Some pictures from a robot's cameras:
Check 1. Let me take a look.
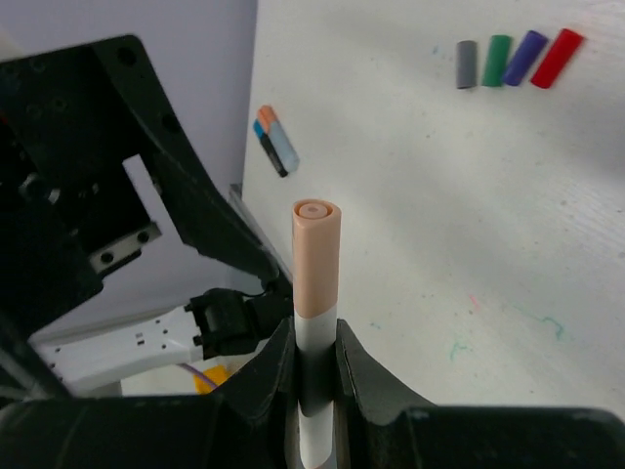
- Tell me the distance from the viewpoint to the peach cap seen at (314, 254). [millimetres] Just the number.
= 95
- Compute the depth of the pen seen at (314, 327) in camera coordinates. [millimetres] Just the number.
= 112
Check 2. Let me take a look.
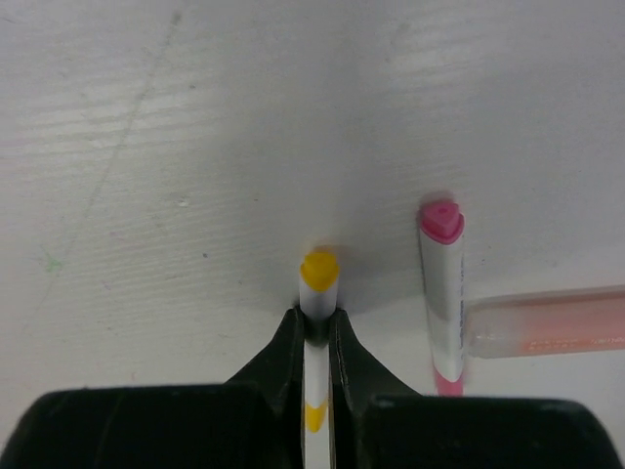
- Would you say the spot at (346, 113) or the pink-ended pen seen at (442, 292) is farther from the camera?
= pink-ended pen seen at (442, 292)
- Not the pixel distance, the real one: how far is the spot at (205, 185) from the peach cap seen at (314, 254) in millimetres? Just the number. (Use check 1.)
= 83
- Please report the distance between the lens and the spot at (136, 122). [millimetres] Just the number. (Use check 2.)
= 99
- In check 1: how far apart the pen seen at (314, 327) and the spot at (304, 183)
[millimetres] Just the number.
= 406
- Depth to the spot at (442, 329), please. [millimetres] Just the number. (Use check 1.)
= 331
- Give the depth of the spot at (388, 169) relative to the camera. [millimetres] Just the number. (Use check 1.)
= 359
